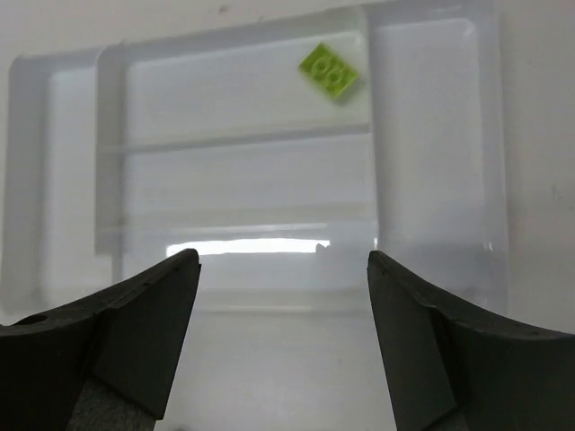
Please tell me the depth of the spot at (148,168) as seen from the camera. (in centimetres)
36.0 centimetres.

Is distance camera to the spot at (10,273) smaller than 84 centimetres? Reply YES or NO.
YES.

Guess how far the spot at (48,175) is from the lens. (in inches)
15.2 inches.

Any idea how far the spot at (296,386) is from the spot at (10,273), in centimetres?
33.8 centimetres.

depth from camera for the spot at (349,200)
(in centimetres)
31.7 centimetres.

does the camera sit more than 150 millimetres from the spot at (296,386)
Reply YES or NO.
YES.

